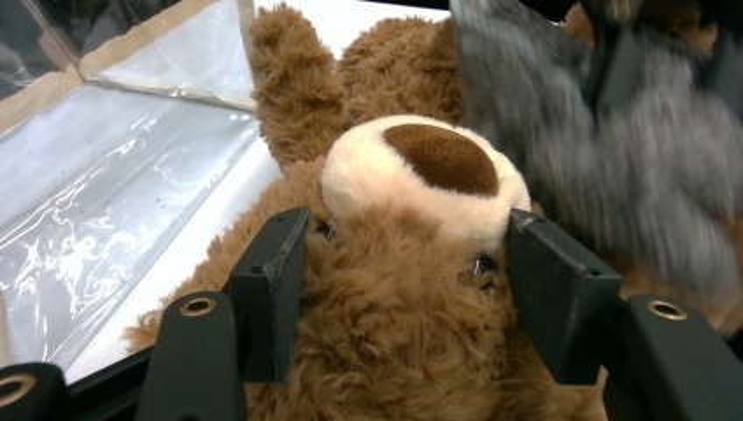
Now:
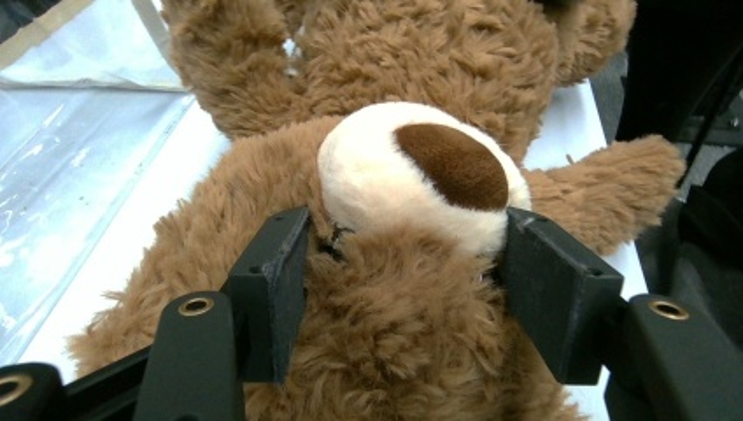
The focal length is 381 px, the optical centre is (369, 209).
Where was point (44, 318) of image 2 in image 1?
[113, 310]
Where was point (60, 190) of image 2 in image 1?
[140, 189]
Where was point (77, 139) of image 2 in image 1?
[161, 143]
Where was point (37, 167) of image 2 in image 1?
[123, 165]
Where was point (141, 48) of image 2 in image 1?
[227, 67]
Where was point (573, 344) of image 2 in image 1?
on the gripper
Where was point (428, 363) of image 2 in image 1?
moved
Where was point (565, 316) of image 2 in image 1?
on the gripper
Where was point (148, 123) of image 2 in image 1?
[226, 138]
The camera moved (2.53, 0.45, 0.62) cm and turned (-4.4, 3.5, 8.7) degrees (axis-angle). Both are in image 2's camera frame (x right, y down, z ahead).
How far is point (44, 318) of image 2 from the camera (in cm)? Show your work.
Match in image 1: (113, 310)
Lens distortion: small
Corrected for the turn = (113, 310) rotated by (4.4, -3.5, -8.7) degrees = (101, 323)
Parallax in x = 101 − 44 = 57 px
Pixels from centre = 101 − 369 = -268 px
Depth = (focal length × move right − pixels from centre × move ahead) ÷ parallax = (381 × 2.53 − (-268) × 0.62) ÷ 57 = (963.93 − (-166.16)) ÷ 57 = 1130.09 ÷ 57 = 19.8 cm
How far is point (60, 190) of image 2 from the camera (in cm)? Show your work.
Match in image 1: (140, 189)
Lens distortion: small
Corrected for the turn = (140, 189) rotated by (4.4, -3.5, -8.7) degrees = (104, 197)
Parallax in x = 104 − 60 = 44 px
Pixels from centre = 104 − 369 = -265 px
Depth = (focal length × move right − pixels from centre × move ahead) ÷ parallax = (381 × 2.53 − (-265) × 0.62) ÷ 44 = (963.93 − (-164.3)) ÷ 44 = 1128.23 ÷ 44 = 25.6 cm
